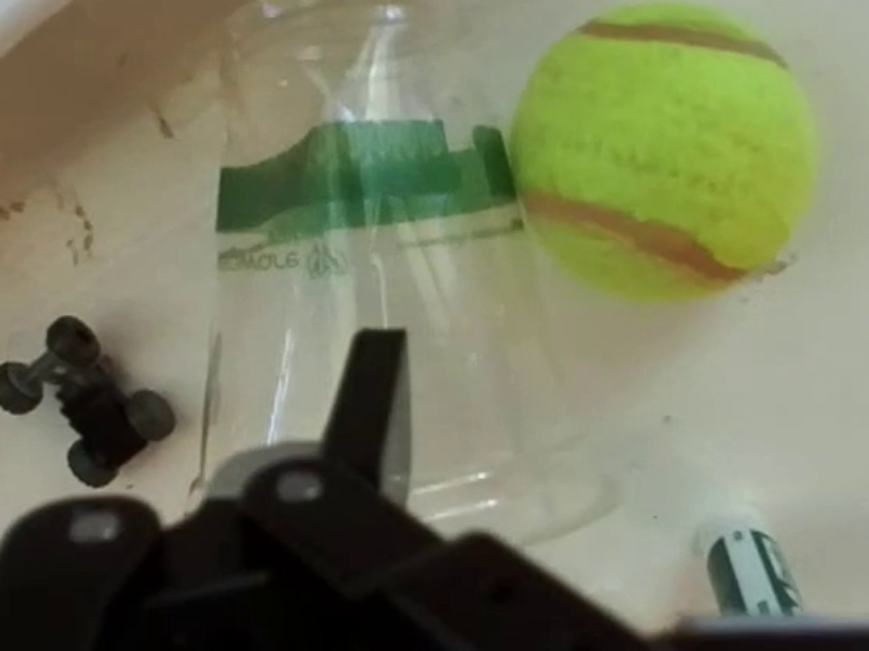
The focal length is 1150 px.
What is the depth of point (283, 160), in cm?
22.9
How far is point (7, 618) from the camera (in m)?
0.095
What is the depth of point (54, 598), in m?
0.098
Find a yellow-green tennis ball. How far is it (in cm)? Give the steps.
Location: (665, 149)
Edge pixels: (524, 210), (802, 93)
Size in pixels = √((802 − 524)² + (210 − 93)²) = 302 px
Actual size ≈ 5.8 cm
Depth = focal length × actual size ÷ size in pixels = 1150 × 5.8 ÷ 302 = 22.1 cm
